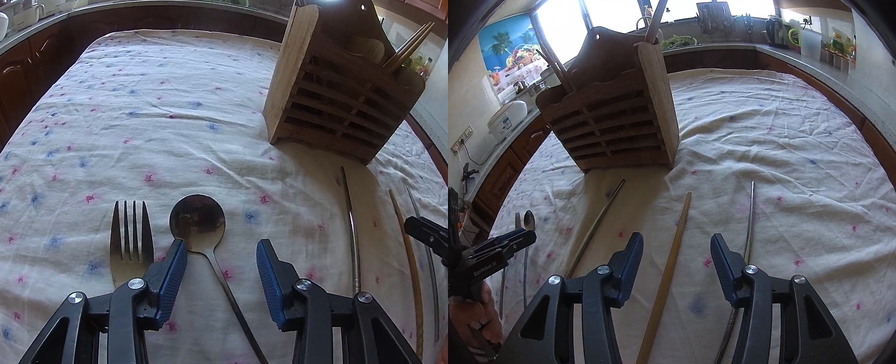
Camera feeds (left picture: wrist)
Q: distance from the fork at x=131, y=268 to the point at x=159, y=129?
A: Approximately 4.8 in.
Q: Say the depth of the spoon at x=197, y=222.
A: Approximately 5.2 in.
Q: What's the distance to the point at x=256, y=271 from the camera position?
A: Approximately 4.8 in.
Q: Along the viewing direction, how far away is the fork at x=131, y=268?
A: Approximately 4.3 in.
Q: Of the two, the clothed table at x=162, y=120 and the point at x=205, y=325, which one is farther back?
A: The clothed table at x=162, y=120.
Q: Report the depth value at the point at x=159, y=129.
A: Approximately 7.2 in.
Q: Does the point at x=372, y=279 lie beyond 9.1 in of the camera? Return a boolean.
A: False
